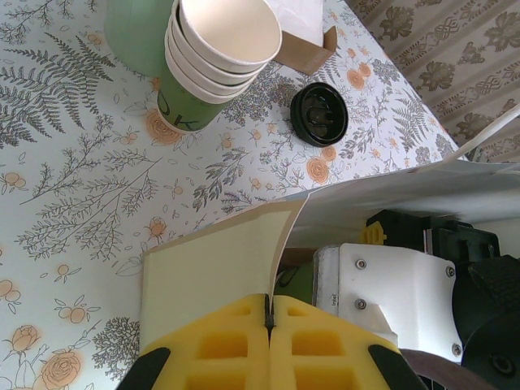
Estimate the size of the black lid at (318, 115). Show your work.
Physical span ≈ 8.6 cm
Opposite edges: (305, 88), (333, 143)
Span in the image = √((333 − 305)² + (143 − 88)²) = 62 px
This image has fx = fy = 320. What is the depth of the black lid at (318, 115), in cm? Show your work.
Depth = focal length × physical span ÷ span in the image = 320 × 8.6 ÷ 62 = 44.4 cm
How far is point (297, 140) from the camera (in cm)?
45.9
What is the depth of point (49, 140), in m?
0.306
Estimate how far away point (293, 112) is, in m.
0.441
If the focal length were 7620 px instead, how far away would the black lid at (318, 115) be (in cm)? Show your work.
Depth = focal length × physical span ÷ span in the image = 7620 × 8.6 ÷ 62 = 1057.0 cm
